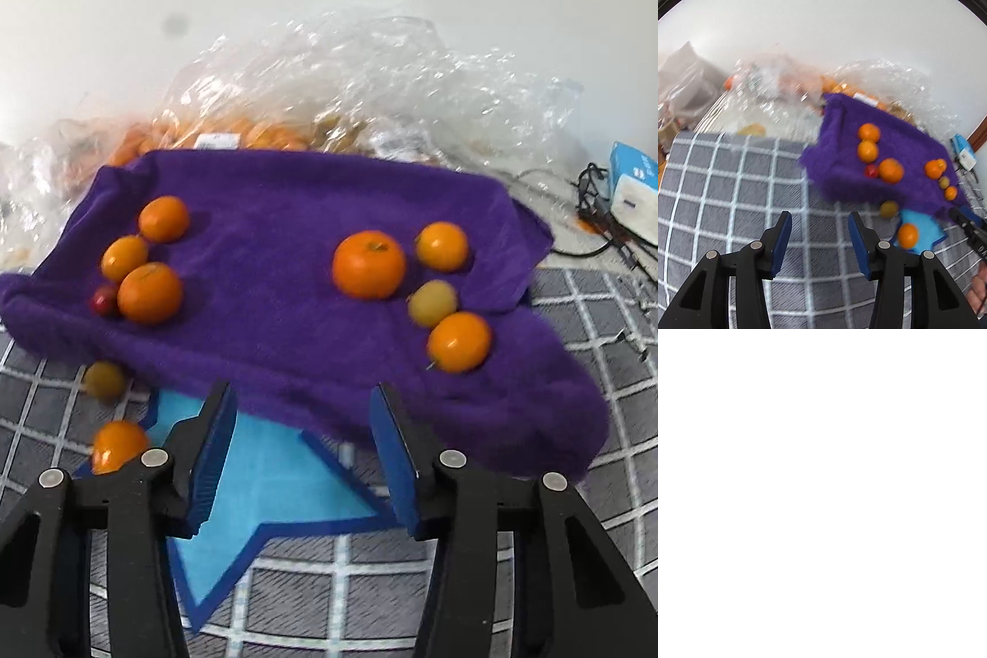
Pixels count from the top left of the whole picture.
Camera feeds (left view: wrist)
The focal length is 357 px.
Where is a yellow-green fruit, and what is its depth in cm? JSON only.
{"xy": [435, 303], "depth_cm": 18.5}
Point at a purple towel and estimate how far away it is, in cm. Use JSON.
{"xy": [284, 277], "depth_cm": 23.3}
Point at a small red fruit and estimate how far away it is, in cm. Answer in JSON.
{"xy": [103, 300], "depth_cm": 20.8}
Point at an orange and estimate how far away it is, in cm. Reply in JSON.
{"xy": [117, 445], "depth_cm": 14.3}
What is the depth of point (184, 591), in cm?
11.6
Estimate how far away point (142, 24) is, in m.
0.312
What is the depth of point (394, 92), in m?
0.299
